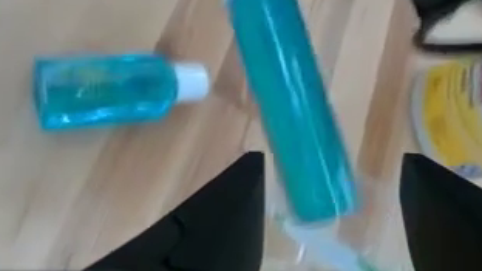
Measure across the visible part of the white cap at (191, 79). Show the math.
Physical size ≈ 2.1 cm
Edge pixels: (190, 64), (194, 101)
Size in the image = √((194 − 190)² + (101 − 64)²) = 37 px
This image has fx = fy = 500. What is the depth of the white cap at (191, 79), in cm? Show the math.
Depth = focal length × physical size ÷ size in the image = 500 × 2.1 ÷ 37 = 28.4 cm
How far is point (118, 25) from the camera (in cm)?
28.5
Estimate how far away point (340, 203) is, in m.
0.145
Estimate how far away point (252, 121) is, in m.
0.329
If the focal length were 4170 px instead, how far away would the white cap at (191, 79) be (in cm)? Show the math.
Depth = focal length × physical size ÷ size in the image = 4170 × 2.1 ÷ 37 = 236.7 cm
